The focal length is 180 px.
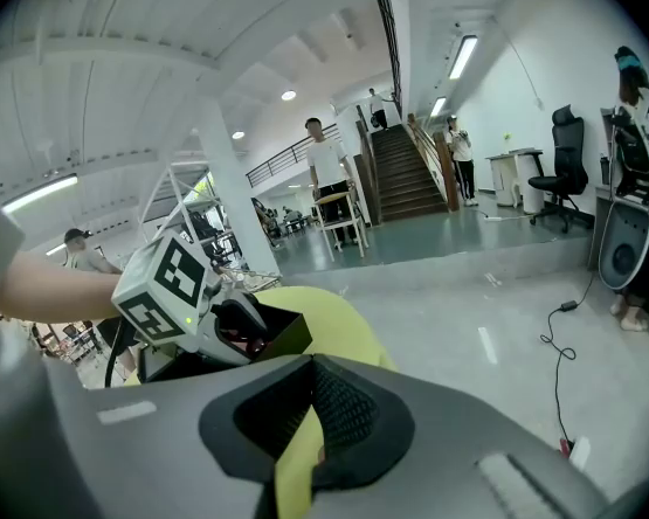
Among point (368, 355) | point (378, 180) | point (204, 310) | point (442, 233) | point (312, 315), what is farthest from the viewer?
point (378, 180)

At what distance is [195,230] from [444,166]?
327.4 cm

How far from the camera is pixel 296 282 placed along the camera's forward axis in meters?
1.934

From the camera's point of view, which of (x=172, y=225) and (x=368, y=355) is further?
(x=172, y=225)

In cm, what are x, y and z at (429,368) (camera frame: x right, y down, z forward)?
(56.8, 57.2, 77.3)

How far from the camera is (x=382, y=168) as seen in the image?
12.673 ft

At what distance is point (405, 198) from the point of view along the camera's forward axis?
3054 mm

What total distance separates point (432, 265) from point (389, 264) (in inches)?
13.62

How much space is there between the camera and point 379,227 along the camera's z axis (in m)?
2.763

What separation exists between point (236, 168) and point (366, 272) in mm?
1732

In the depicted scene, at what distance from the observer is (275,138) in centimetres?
636.2

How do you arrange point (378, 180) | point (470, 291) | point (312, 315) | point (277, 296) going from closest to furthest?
point (312, 315) < point (277, 296) < point (470, 291) < point (378, 180)

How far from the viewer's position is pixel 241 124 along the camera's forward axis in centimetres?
590.6

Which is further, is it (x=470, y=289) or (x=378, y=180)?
(x=378, y=180)

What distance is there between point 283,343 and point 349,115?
4682mm

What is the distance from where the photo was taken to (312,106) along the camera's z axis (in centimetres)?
547.7

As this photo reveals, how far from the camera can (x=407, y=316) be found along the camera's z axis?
1212mm

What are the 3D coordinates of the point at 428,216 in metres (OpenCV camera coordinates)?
(1.569, -0.652, 2.455)

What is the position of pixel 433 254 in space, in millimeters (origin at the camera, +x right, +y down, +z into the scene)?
(901, -50, 1352)

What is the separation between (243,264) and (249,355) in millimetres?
1971

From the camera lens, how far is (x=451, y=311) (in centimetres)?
106.8

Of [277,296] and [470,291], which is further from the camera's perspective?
[470,291]

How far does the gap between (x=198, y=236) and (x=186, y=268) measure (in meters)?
1.718
